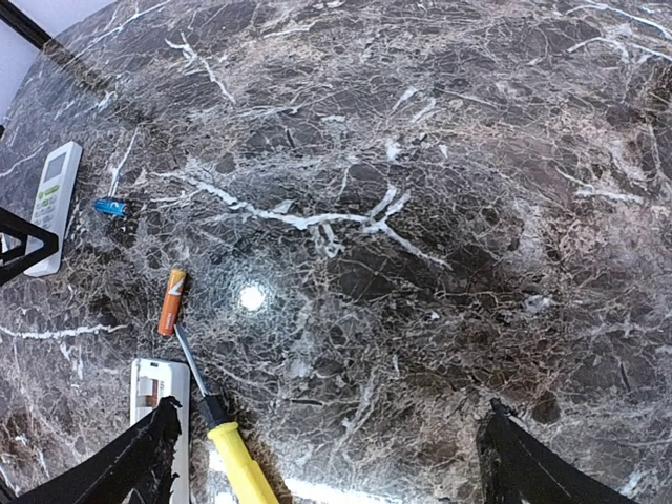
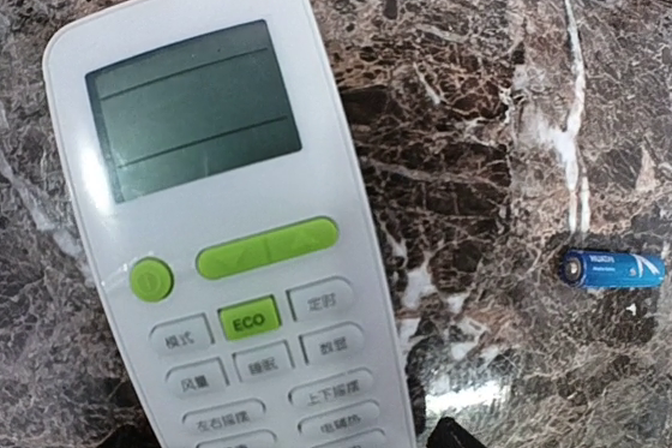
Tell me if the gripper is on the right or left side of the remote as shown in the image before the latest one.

Right.

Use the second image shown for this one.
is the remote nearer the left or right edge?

Left.

